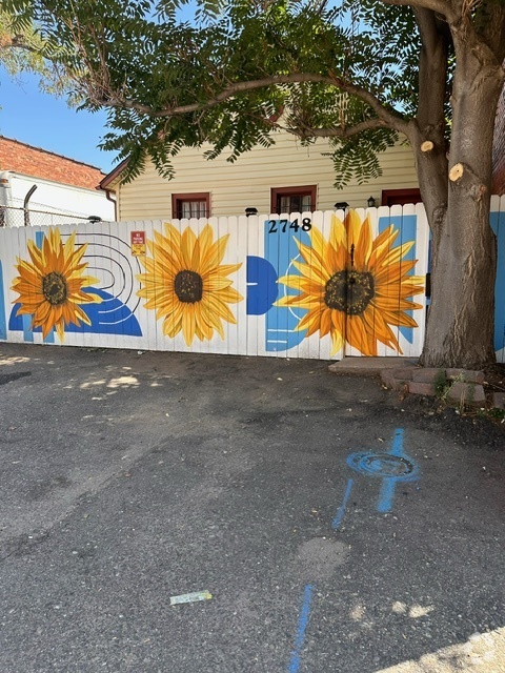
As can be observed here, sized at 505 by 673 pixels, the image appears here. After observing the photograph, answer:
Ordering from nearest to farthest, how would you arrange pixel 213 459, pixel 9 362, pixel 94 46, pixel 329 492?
1. pixel 329 492
2. pixel 213 459
3. pixel 94 46
4. pixel 9 362

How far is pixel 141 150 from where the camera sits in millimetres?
7008

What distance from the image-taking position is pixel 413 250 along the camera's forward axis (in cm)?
697

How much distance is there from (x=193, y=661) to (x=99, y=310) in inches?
301

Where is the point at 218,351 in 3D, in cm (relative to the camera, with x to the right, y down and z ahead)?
(-59, 26, 820)

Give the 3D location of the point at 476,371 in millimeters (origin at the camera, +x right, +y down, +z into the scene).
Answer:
(2525, 398, 5410)

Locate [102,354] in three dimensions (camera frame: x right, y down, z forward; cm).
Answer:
(-266, 33, 848)

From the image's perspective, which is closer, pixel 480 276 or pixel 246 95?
pixel 480 276

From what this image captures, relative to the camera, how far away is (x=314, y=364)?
7.37 metres

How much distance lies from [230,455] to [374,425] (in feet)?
5.20

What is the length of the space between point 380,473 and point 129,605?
2.15m

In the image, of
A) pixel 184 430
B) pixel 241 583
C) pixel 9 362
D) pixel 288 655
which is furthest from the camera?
pixel 9 362

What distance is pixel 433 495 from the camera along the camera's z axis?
338cm

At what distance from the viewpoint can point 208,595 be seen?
7.80 feet

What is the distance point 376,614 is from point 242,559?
763 mm

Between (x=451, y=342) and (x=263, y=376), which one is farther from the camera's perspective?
(x=263, y=376)

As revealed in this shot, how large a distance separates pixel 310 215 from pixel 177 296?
266cm

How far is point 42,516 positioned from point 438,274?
4888 mm

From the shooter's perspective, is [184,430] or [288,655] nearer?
[288,655]

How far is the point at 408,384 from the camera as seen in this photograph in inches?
222

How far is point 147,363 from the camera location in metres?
7.78

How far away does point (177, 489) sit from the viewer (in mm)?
3527

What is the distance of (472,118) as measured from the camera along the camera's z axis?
5.25m
